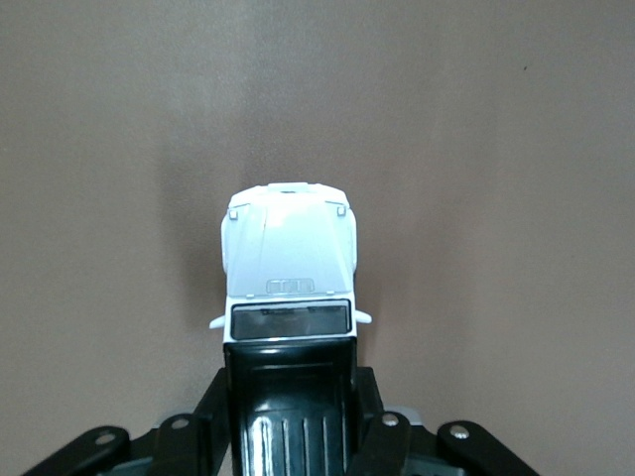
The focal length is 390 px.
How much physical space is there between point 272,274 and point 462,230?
0.092 meters

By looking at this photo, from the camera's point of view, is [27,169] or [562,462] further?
[562,462]

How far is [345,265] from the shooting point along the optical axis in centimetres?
13.8

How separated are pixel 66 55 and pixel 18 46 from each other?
0.018 m

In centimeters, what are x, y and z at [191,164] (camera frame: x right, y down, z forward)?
(-5.4, -3.3, 16.1)

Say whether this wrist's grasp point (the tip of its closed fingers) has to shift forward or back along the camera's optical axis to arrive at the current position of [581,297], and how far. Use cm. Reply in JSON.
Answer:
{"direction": "forward", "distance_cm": 1.9}

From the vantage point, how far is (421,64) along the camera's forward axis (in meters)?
0.165

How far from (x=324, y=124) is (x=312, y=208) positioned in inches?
1.82

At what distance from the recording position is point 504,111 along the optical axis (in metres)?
0.170

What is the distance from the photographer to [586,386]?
189 millimetres

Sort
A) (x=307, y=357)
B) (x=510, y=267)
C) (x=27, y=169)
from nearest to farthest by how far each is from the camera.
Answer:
1. (x=307, y=357)
2. (x=27, y=169)
3. (x=510, y=267)

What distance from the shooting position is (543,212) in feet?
0.581

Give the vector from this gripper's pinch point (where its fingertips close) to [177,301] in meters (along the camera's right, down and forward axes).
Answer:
(-0.052, -0.036, 0.002)

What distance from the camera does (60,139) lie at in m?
0.155

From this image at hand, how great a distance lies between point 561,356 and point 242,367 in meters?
0.155

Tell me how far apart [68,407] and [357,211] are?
15.3cm

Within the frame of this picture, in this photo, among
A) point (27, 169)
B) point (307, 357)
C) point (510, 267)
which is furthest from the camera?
point (510, 267)

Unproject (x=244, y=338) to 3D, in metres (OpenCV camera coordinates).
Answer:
(-0.025, 0.032, 0.126)

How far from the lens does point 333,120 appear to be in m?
0.164

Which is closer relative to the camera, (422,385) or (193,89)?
(193,89)

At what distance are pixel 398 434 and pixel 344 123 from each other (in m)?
0.120

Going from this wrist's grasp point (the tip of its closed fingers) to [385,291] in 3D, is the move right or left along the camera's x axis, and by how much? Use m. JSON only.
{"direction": "right", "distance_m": 0.040}

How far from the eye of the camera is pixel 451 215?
173 millimetres

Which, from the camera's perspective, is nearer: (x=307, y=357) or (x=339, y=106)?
(x=307, y=357)

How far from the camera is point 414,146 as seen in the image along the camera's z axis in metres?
0.168

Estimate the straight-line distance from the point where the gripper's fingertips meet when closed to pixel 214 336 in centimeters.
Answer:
4.2

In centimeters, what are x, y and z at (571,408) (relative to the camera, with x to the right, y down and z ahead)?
(12.4, 8.2, 18.9)
